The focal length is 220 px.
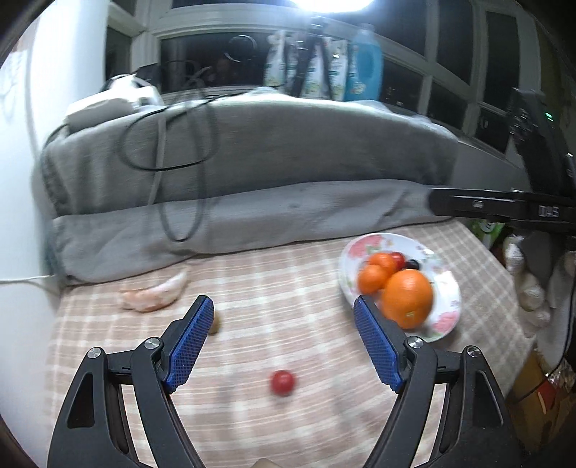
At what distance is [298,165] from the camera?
317 millimetres

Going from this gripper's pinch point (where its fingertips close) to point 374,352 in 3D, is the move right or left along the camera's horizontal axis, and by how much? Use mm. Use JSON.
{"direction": "right", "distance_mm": 40}

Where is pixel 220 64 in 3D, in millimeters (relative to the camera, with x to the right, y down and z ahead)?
(-288, -794, 741)

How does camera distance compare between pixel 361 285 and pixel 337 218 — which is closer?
pixel 361 285

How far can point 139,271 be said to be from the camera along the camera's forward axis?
0.258 metres

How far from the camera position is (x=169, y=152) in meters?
0.245

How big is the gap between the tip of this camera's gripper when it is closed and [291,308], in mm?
127

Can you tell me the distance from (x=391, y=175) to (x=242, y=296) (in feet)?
1.131

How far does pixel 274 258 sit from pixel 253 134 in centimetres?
17.2

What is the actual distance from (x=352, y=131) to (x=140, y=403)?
370 millimetres

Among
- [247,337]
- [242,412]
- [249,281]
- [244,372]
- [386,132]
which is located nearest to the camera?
[242,412]

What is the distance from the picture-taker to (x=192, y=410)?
14.5 cm

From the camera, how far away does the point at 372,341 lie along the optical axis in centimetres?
8.7

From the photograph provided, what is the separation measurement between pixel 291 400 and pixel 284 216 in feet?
0.747

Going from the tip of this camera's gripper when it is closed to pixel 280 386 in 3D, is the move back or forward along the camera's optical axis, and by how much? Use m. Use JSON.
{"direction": "forward", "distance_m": 0.032}

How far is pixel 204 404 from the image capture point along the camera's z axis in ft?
0.501

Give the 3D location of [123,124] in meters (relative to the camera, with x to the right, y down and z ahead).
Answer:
(-0.206, -0.147, 0.200)

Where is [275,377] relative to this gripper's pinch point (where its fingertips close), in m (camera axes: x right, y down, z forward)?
(-0.007, 0.088, 0.038)

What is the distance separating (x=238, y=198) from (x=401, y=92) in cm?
138.1

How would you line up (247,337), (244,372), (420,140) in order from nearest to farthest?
(244,372), (247,337), (420,140)

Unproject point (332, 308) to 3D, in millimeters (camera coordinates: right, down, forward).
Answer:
(59, 83, 251)

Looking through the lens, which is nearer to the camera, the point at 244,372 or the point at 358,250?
the point at 244,372

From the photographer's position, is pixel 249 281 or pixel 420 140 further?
pixel 420 140

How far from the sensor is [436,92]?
1.019m

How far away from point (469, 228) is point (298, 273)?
0.773 m

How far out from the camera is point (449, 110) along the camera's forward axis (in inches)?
44.82

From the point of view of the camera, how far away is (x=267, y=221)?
29.9cm
